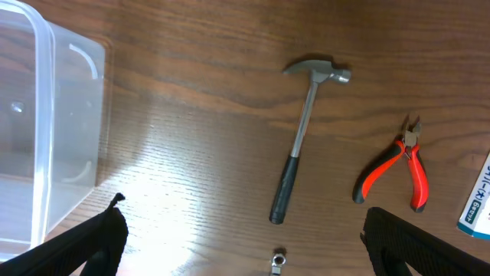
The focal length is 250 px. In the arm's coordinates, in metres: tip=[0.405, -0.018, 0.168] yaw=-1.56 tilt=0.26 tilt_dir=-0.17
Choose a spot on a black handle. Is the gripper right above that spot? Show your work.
Black handle: pixel (285, 188)
Going straight down, the gripper lands at: (235, 140)
Error right in the picture: about 0.053 m
Error up in the picture: about -0.052 m
Picture right, in the arm's axes = (cos(yaw), sin(yaw)) = (cos(-1.56), sin(-1.56)) = (0.011, -1.000)
Picture up, in the arm's axes = (-sin(yaw), cos(yaw)) = (1.000, 0.011)
Move = error right * picture right + error up * picture up = 0.053 * (0.011, -1.000) + (-0.052) * (1.000, 0.011) = (-0.051, -0.054) m
New position = tip + move = (0.405, -0.018) + (-0.051, -0.054) = (0.354, -0.072) m
Distance to move = sqrt((-0.051)^2 + (-0.054)^2) = 0.074 m
Lined up (within 0.02 m)? 0.074 >= 0.02, so no
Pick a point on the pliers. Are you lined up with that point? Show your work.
Pliers: pixel (406, 146)
Going straight down, the gripper lands at: (235, 140)
Error right in the picture: about 0.186 m
Error up in the picture: about -0.004 m
Picture right, in the arm's axes = (cos(yaw), sin(yaw)) = (cos(-1.56), sin(-1.56)) = (0.011, -1.000)
Picture up, in the arm's axes = (-sin(yaw), cos(yaw)) = (1.000, 0.011)
Move = error right * picture right + error up * picture up = 0.186 * (0.011, -1.000) + (-0.004) * (1.000, 0.011) = (-0.002, -0.186) m
New position = tip + move = (0.405, -0.018) + (-0.002, -0.186) = (0.403, -0.204) m
Distance to move = sqrt((-0.002)^2 + (-0.186)^2) = 0.186 m
Lined up (within 0.02 m)? 0.186 >= 0.02, so no
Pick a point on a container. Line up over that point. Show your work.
Container: pixel (51, 60)
Going straight down, the gripper lands at: (235, 140)
Error right in the picture: about -0.122 m
Error up in the picture: about 0.072 m
Picture right, in the arm's axes = (cos(yaw), sin(yaw)) = (cos(-1.56), sin(-1.56)) = (0.011, -1.000)
Picture up, in the arm's axes = (-sin(yaw), cos(yaw)) = (1.000, 0.011)
Move = error right * picture right + error up * picture up = -0.122 * (0.011, -1.000) + 0.072 * (1.000, 0.011) = (0.071, 0.123) m
New position = tip + move = (0.405, -0.018) + (0.071, 0.123) = (0.476, 0.105) m
Distance to move = sqrt(0.071^2 + 0.123^2) = 0.142 m
Lined up before the move (within 0.02 m)? 0.142 >= 0.02, so no
